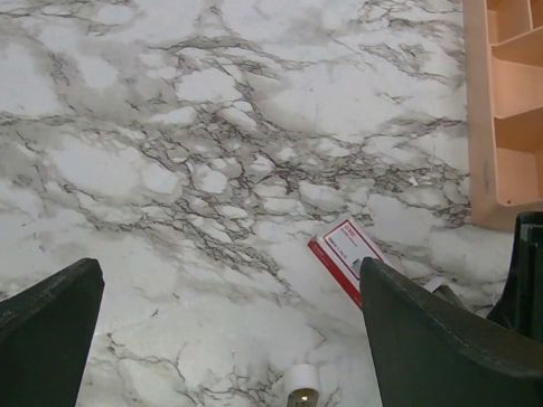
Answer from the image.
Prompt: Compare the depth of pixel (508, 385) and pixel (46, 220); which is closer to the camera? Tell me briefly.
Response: Closer: pixel (508, 385)

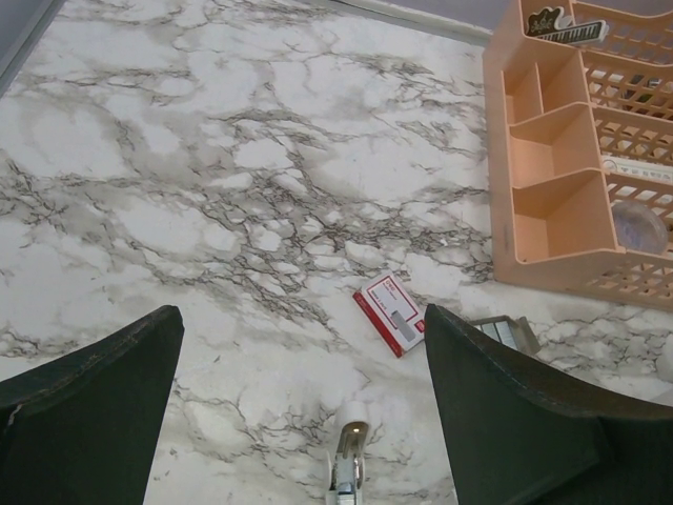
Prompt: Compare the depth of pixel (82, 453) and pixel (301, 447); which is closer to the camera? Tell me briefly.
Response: Closer: pixel (82, 453)

